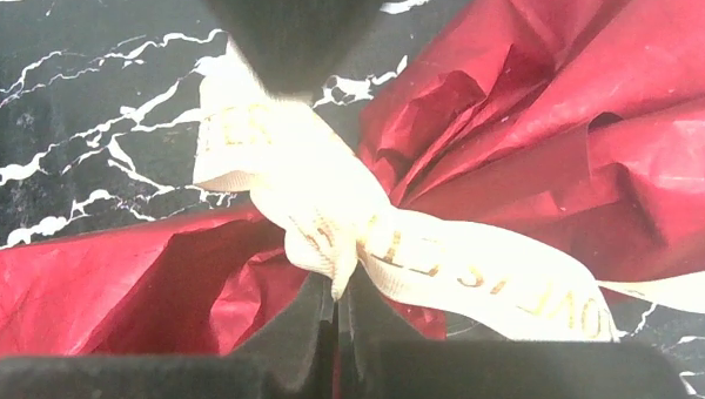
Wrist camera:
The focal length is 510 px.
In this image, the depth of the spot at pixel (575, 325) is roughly 11.3 centimeters.
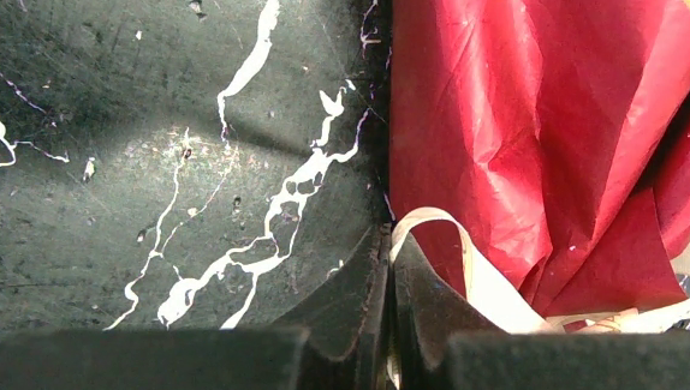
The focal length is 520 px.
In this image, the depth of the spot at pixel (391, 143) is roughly 20.5 centimeters.
